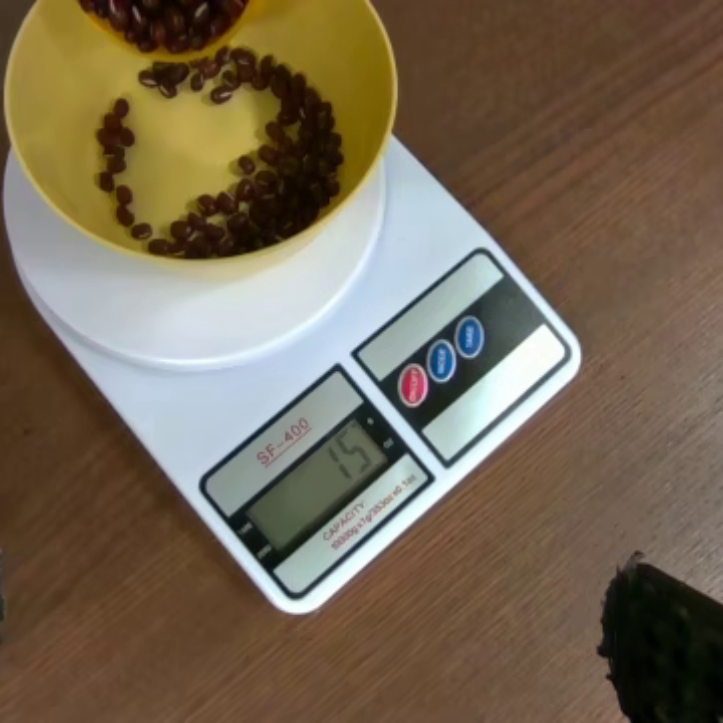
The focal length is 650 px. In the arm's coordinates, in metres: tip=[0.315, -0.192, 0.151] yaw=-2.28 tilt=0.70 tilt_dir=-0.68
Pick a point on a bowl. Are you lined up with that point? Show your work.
Bowl: at (69, 73)
Going straight down, the gripper lands at: (319, 555)
Gap right in the picture ≈ -0.084 m
Gap up in the picture ≈ 0.157 m
Picture right, in the arm's axes = (cos(yaw), sin(yaw)) = (cos(-2.28), sin(-2.28)) = (-0.651, -0.759)
Picture up, in the arm's axes = (-sin(yaw), cos(yaw)) = (0.759, -0.651)
Move = gap right × picture right + gap up × picture up = -0.084 × (-0.651, -0.759) + 0.157 × (0.759, -0.651) = (0.174, -0.038) m
Goal = tip + move = (0.315, -0.192) + (0.174, -0.038) = (0.489, -0.230) m
Distance to move = √(0.174² + (-0.038)²) = 0.178 m
Lined up (within 0.02 m)? 0.178 ≥ 0.02, so no
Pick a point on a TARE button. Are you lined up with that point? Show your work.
TARE button: at (440, 358)
Going straight down, the gripper lands at: (319, 555)
Gap right in the picture ≈ 0.045 m
Gap up in the picture ≈ 0.072 m
Picture right, in the arm's axes = (cos(yaw), sin(yaw)) = (cos(-2.28), sin(-2.28)) = (-0.651, -0.759)
Picture up, in the arm's axes = (-sin(yaw), cos(yaw)) = (0.759, -0.651)
Move = gap right × picture right + gap up × picture up = 0.045 × (-0.651, -0.759) + 0.072 × (0.759, -0.651) = (0.025, -0.081) m
Goal = tip + move = (0.315, -0.192) + (0.025, -0.081) = (0.340, -0.273) m
Distance to move = √(0.025² + (-0.081)²) = 0.085 m
Lined up (within 0.02 m)? 0.085 ≥ 0.02, so no
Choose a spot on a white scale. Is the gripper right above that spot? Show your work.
White scale: at (320, 384)
Going straight down, the gripper lands at: (319, 555)
Gap right in the picture ≈ 0.000 m
Gap up in the picture ≈ 0.061 m
Picture right, in the arm's axes = (cos(yaw), sin(yaw)) = (cos(-2.28), sin(-2.28)) = (-0.651, -0.759)
Picture up, in the arm's axes = (-sin(yaw), cos(yaw)) = (0.759, -0.651)
Move = gap right × picture right + gap up × picture up = 0.000 × (-0.651, -0.759) + 0.061 × (0.759, -0.651) = (0.046, -0.040) m
Goal = tip + move = (0.315, -0.192) + (0.046, -0.040) = (0.361, -0.232) m
Distance to move = √(0.046² + (-0.040)²) = 0.061 m
Lined up (within 0.02 m)? 0.061 ≥ 0.02, so no
